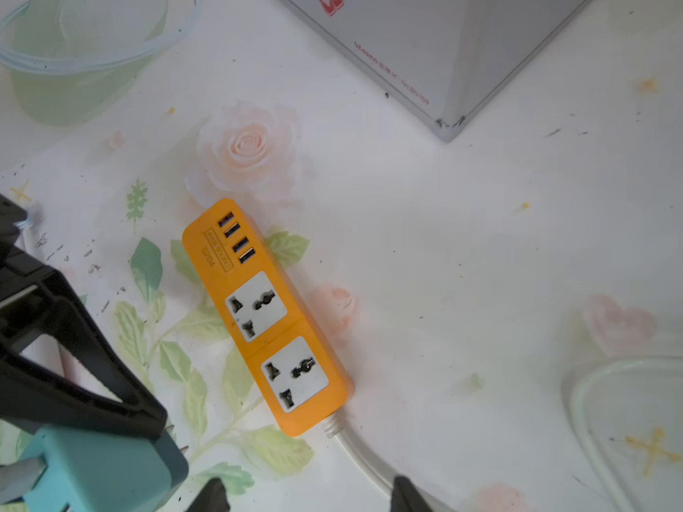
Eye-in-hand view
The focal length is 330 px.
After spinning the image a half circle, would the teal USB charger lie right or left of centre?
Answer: Right.
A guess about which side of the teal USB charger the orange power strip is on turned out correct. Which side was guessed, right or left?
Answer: Right.
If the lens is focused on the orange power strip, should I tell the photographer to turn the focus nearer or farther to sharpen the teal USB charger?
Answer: Nearer.
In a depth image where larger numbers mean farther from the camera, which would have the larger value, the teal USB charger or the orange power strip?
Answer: The orange power strip.
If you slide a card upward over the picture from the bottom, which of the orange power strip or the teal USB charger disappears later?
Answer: The orange power strip.
